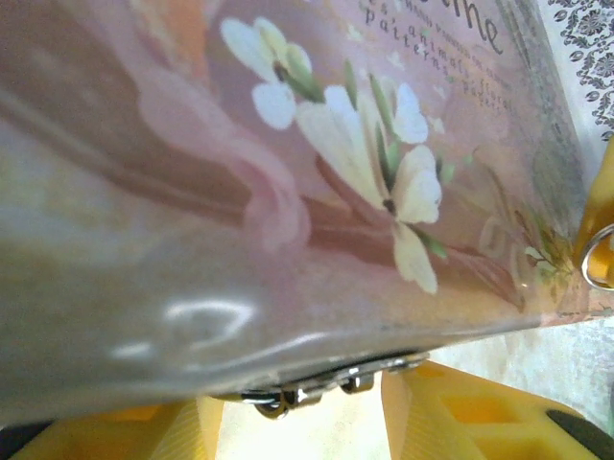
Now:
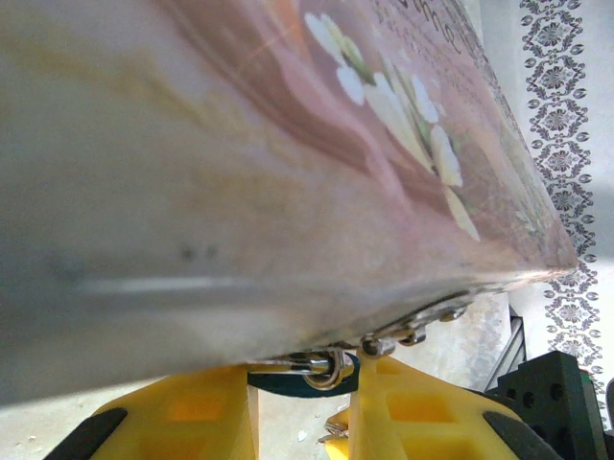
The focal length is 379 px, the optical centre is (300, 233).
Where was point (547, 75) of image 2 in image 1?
[584, 22]
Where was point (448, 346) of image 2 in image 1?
[575, 338]
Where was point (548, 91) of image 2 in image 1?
[590, 38]
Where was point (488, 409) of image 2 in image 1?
on the gripper
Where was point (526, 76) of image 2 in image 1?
[559, 30]
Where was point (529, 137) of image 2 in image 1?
[580, 92]
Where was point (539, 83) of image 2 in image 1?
[577, 33]
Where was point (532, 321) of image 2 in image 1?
out of view
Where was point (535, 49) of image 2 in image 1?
[563, 0]
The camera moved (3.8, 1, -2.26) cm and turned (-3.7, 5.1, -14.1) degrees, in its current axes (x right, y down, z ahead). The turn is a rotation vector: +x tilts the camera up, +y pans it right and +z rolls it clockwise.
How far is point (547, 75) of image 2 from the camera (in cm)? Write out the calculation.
Same point in image 1: (584, 22)
Lens distortion: small
Corrected for the turn = (584, 22) rotated by (3.7, -5.1, 14.1) degrees = (586, 74)
Parallax in x = 586 - 547 = 39 px
Pixels from centre = 586 - 300 = 286 px
Depth = (focal length * move right - pixels from centre * move ahead) / parallax = (379 * 3.8 - 286 * (-2.26)) / 39 = (1440.2 - (-646.36)) / 39 = 2086.56 / 39 = 53.5 cm
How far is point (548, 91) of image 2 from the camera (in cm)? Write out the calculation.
Same point in image 1: (590, 38)
Lens distortion: small
Corrected for the turn = (590, 38) rotated by (3.7, -5.1, 14.1) degrees = (586, 91)
Parallax in x = 586 - 548 = 38 px
Pixels from centre = 586 - 300 = 286 px
Depth = (focal length * move right - pixels from centre * move ahead) / parallax = (379 * 3.8 - 286 * (-2.26)) / 38 = (1440.2 - (-646.36)) / 38 = 2086.56 / 38 = 54.9 cm
